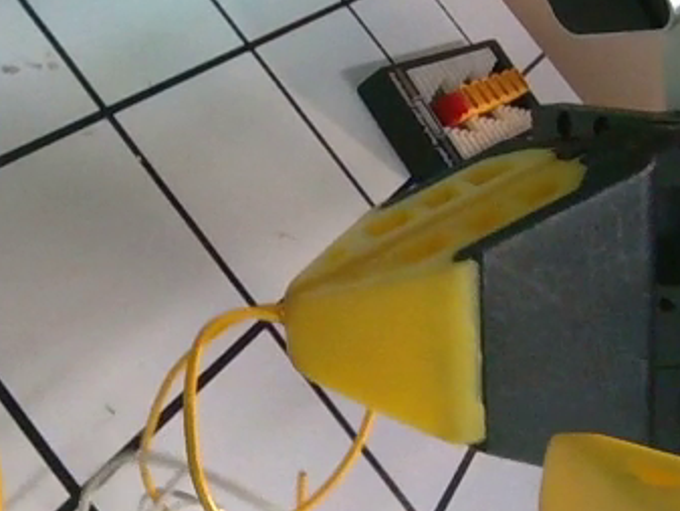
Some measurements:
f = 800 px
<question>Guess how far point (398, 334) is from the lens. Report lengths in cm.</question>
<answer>Maybe 14.4 cm.</answer>
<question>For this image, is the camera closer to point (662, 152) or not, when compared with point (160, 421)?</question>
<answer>Yep.</answer>
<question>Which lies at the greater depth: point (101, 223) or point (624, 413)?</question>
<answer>The farther one is point (101, 223).</answer>
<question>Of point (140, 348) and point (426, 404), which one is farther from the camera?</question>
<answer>Point (140, 348) is more distant.</answer>
